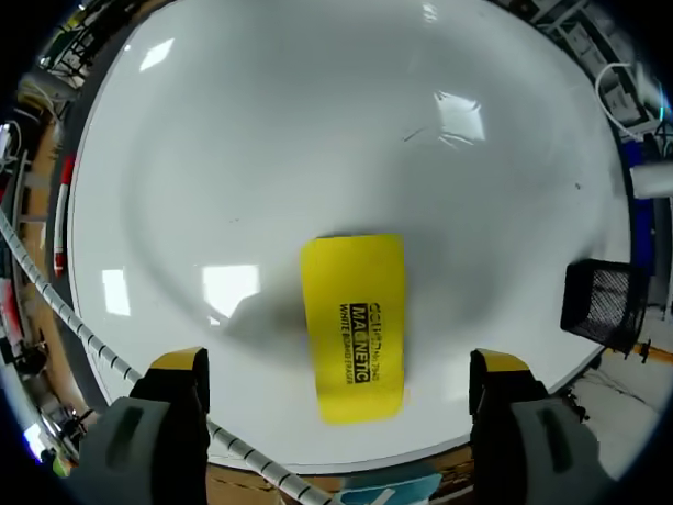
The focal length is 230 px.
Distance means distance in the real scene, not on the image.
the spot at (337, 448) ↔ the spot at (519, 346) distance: 177 mm
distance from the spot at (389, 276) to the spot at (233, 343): 106 mm
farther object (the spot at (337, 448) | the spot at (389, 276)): The spot at (337, 448)
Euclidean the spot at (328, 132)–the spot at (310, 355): 138 mm
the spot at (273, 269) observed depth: 130 mm
